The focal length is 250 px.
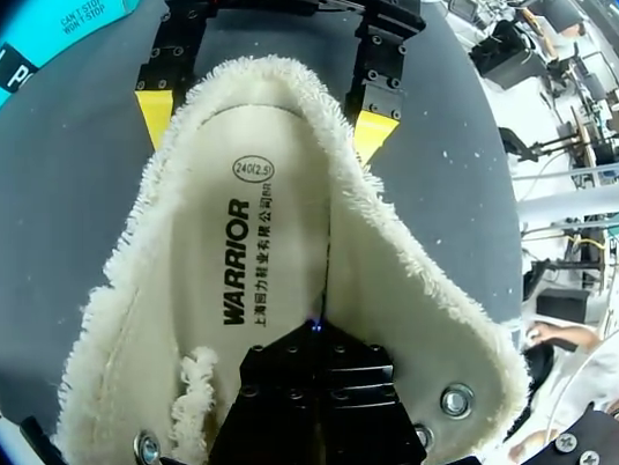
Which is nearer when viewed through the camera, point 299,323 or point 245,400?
point 245,400

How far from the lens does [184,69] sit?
0.250 feet

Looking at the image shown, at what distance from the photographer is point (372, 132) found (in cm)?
9.9

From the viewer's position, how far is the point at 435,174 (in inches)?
6.01

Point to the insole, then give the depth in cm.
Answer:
[228, 265], 9.2 cm

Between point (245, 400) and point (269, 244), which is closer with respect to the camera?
point (245, 400)

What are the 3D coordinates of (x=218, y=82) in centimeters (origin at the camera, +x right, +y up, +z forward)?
(-3.4, 5.5, 7.4)

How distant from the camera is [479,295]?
159 millimetres

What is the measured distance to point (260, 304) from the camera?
0.314 ft

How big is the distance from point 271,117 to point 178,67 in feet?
0.16

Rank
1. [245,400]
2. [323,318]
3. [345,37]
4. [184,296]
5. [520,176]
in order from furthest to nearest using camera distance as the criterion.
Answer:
[520,176] → [345,37] → [323,318] → [184,296] → [245,400]

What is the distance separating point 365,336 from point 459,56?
0.31 meters

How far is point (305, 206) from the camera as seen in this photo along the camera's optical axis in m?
0.10

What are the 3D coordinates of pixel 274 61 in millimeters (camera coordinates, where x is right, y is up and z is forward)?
(-14, 66, 77)

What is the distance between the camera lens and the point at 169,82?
0.240 feet

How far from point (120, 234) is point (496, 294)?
0.913ft

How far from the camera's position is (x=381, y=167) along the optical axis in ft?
0.46

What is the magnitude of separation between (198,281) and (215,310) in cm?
1.4
